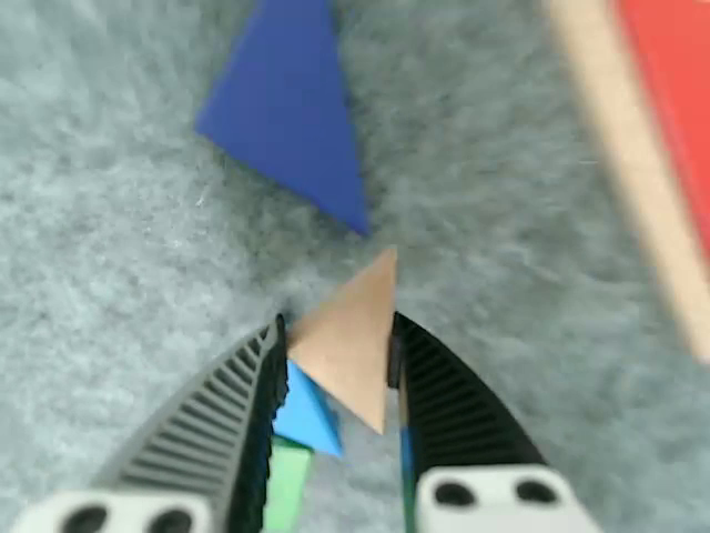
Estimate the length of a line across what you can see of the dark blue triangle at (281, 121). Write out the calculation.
Real span ≈ 3.3 cm
Edge pixels: (204, 135), (347, 111)
Span in pixels = √((347 − 204)² + (135 − 111)²) = 145 px
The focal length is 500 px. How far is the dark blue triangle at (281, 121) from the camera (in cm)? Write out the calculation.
Depth = focal length × real span / span in pixels = 500 × 3.3 / 145 = 11.4 cm
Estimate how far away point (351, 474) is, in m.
0.17
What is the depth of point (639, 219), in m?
0.13
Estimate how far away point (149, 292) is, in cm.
14.4
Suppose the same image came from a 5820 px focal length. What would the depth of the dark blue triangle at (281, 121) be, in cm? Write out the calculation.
Depth = focal length × real span / span in pixels = 5820 × 3.3 / 145 = 132.5 cm
